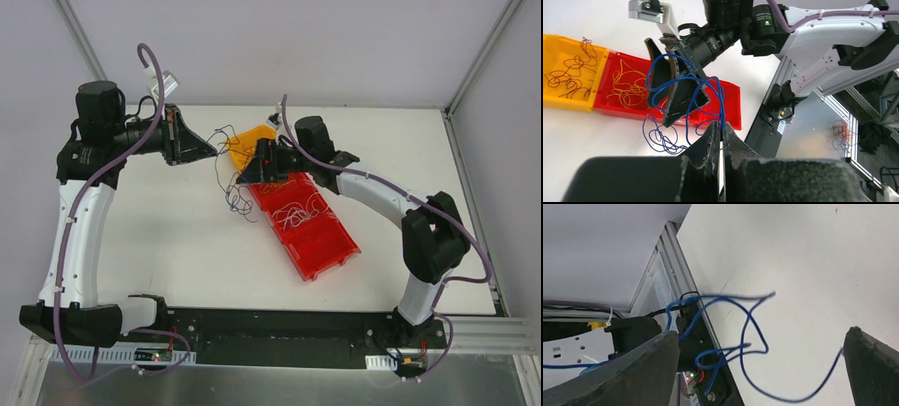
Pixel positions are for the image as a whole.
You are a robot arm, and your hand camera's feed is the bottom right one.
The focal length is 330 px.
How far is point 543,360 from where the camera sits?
1.518 feet

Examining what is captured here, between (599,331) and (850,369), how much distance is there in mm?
425

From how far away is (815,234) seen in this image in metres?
0.368

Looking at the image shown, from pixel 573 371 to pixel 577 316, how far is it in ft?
1.265

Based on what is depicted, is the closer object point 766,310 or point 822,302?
point 822,302

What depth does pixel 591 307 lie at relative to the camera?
2.767 feet

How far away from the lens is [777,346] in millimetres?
410

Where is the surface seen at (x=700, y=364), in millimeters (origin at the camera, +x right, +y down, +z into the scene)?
(-31, 95, 538)

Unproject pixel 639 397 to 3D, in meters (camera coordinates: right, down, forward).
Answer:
(-0.025, 0.029, 0.109)

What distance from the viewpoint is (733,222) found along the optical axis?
511mm

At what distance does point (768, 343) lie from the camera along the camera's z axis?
425 mm

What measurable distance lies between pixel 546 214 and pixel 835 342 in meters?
0.562

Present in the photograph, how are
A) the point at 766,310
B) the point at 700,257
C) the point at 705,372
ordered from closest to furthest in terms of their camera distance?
the point at 766,310 → the point at 705,372 → the point at 700,257

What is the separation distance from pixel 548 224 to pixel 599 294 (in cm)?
22.0

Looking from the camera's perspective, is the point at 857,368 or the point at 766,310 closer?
the point at 857,368

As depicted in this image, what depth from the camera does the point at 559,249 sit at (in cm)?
69.2

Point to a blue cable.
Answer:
(742, 346)

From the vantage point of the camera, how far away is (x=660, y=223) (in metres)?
0.723
